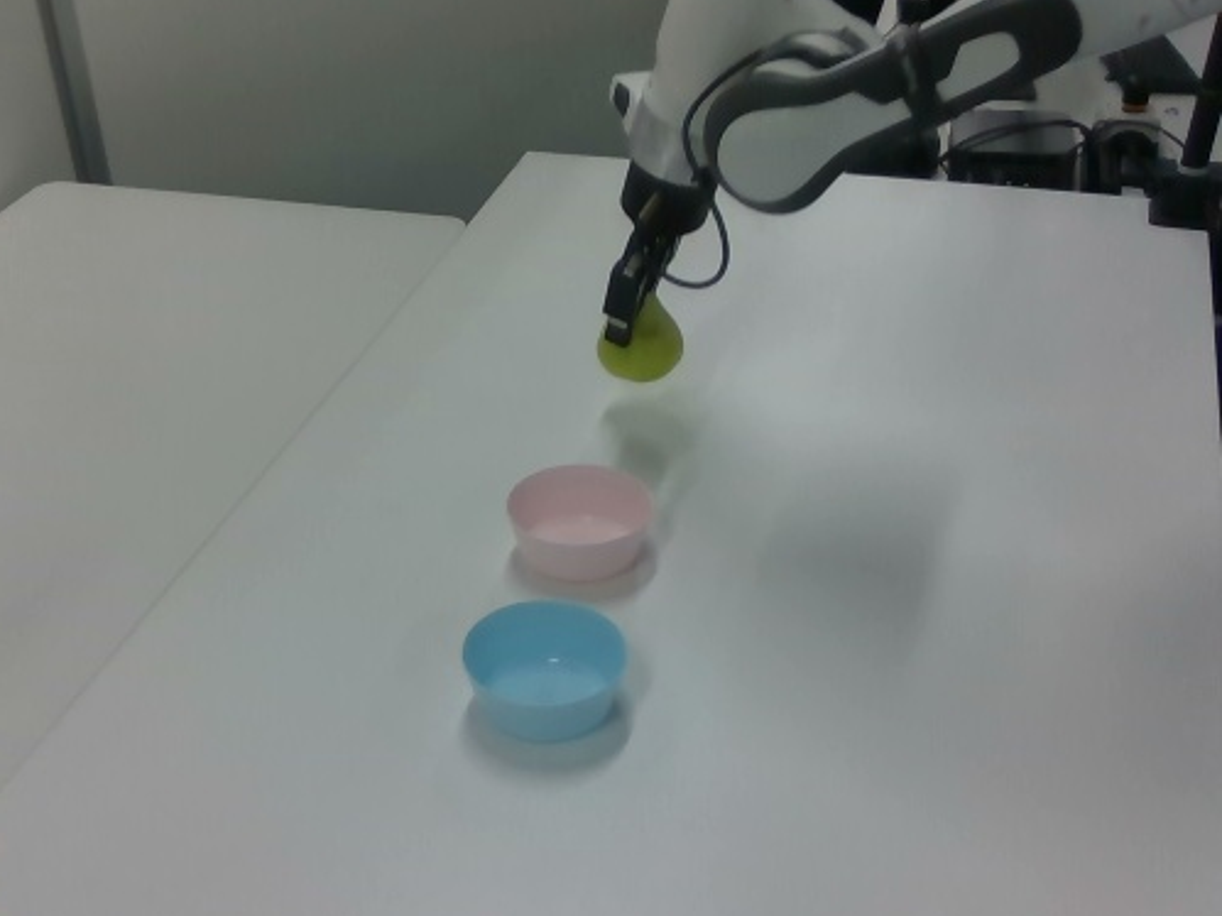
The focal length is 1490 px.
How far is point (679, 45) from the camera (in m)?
1.103
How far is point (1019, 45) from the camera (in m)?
0.932
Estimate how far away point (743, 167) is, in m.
1.038
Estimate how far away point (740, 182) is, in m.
1.049
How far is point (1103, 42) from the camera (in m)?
0.935
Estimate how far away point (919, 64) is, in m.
0.960
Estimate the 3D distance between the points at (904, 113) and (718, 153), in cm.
12.9
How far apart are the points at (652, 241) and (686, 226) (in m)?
0.030
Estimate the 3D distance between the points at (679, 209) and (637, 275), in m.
0.062
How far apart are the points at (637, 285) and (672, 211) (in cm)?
6.4
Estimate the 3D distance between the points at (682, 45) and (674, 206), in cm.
13.9
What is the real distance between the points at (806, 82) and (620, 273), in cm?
26.0
